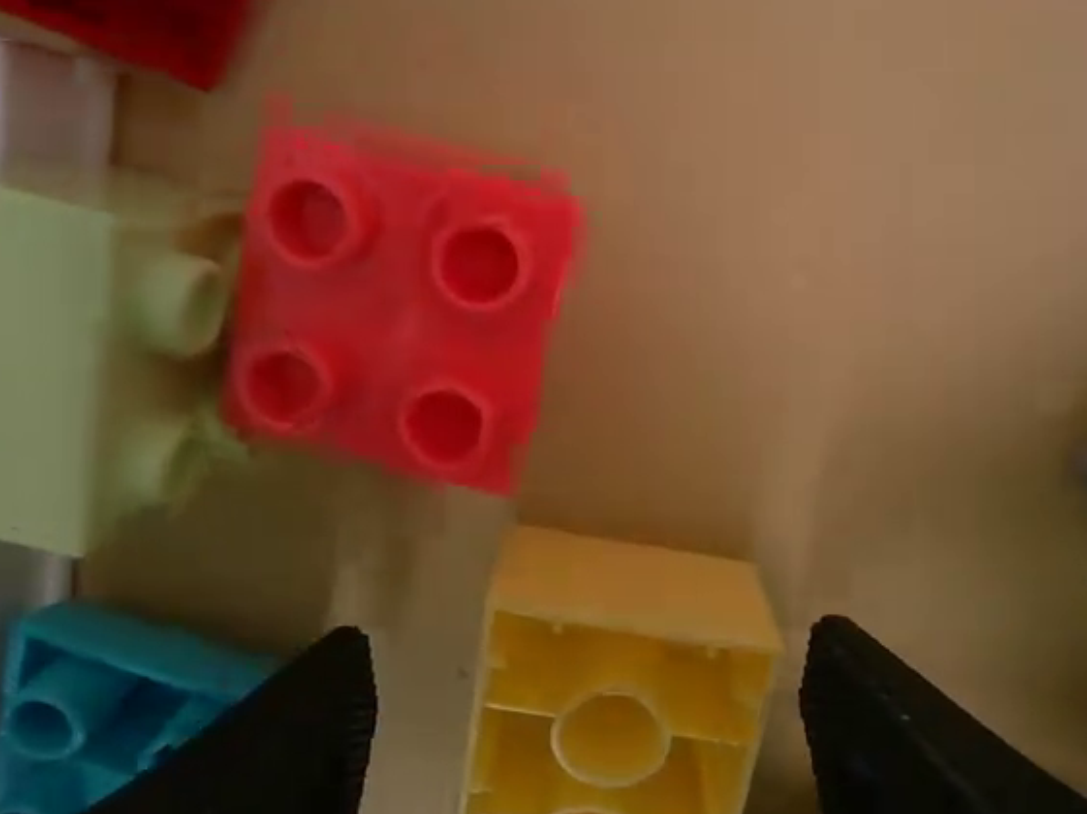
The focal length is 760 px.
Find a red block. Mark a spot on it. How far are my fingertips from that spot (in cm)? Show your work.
Where the fingertips would meet: pixel (592, 663), depth: about 9.5 cm
Red block: pixel (402, 270), depth: about 7.3 cm
Forward = object depth - fingertip depth = 7.3 - 9.5 = -2.2 cm
Right of the fingertips: about -1.9 cm
Down from the fingertips: about -4.6 cm
Total distance = sqrt(forward^2 + right^2 + down^2) = sqrt((-2.2)^2 + (-1.9)^2 + (-4.6)^2) = 5.4 cm
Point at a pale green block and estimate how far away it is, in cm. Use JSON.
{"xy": [88, 285], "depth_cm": 6.4}
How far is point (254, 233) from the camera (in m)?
0.073
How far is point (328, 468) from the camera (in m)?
0.102
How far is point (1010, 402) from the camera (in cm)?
9.7
